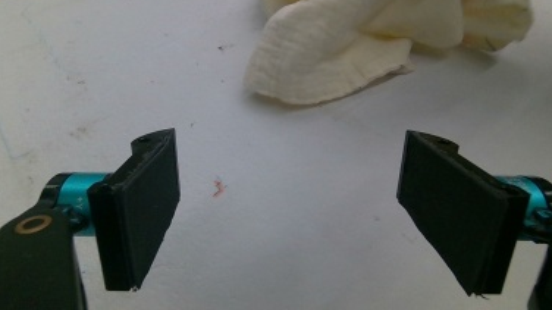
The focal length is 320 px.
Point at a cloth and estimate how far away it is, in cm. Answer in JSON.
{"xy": [358, 38], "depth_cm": 23.3}
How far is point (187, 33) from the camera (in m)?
0.290
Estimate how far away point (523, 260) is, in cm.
15.1
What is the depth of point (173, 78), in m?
0.248
